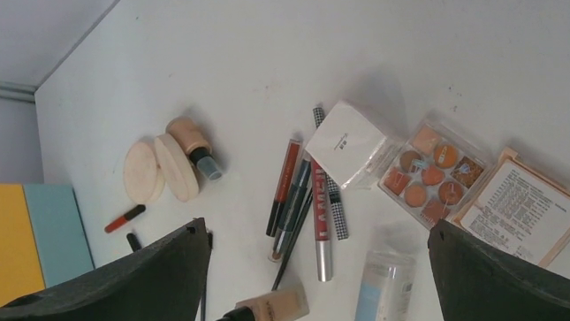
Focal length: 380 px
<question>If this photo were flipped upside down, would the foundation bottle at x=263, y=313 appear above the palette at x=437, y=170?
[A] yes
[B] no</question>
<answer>[A]</answer>
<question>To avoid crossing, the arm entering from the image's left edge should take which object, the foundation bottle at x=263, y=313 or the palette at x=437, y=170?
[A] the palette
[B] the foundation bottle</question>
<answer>[B]</answer>
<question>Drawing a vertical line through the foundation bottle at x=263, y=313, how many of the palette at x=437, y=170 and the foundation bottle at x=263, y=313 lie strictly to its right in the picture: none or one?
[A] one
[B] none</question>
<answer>[A]</answer>
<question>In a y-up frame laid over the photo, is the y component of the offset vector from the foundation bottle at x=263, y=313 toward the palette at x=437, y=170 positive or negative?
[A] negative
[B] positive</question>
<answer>[B]</answer>
